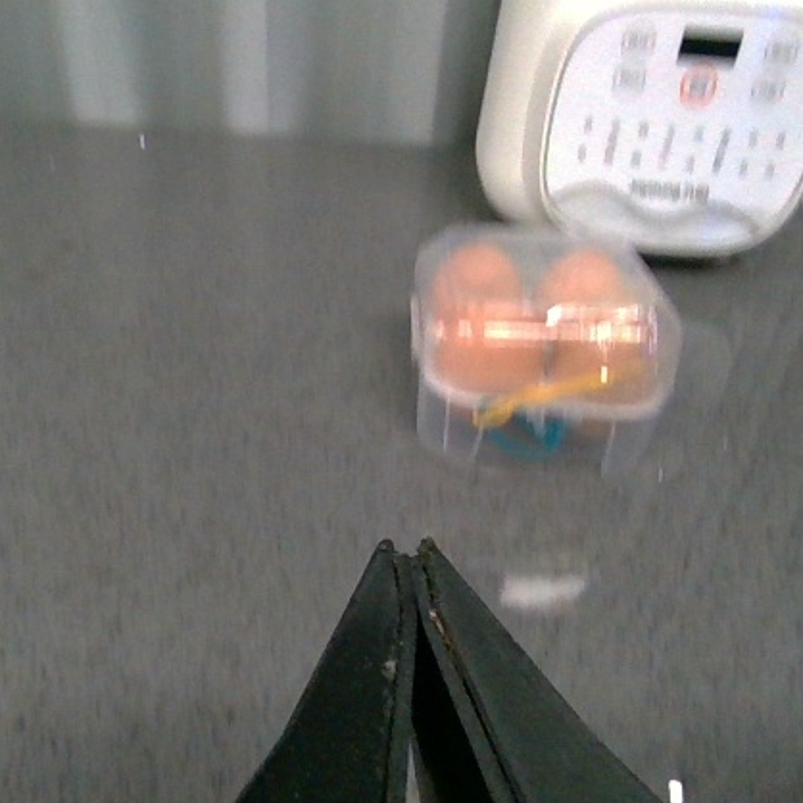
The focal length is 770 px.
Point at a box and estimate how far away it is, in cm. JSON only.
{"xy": [544, 346], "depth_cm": 29.0}
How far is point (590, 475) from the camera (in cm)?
30.4
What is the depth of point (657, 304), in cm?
29.7
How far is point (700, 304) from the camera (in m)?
0.45
